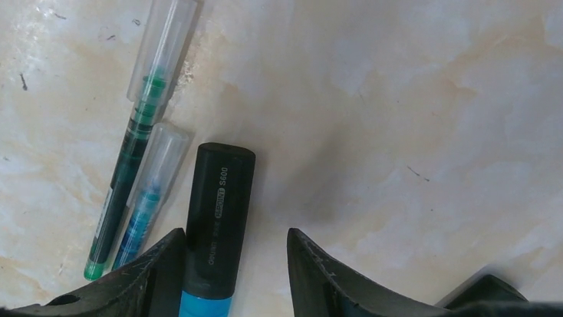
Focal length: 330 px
**The gripper needs to line up with the blue cap near (203, 312); what side-to-side move does that take?**
Estimate: 1.7 centimetres left.

**What side-to-side motion aligns the claw with the blue-capped highlighter near (222, 186)?**
Something like 0.6 centimetres left.

**Depth to the blue cap near (203, 312), please.**
The blue cap near (203, 312) sits about 16.3 centimetres away.

**Along the line the hand is pointing, how far ahead of the fingertips does the blue-capped highlighter near (222, 186) lie?**
0.7 centimetres along the approach axis.

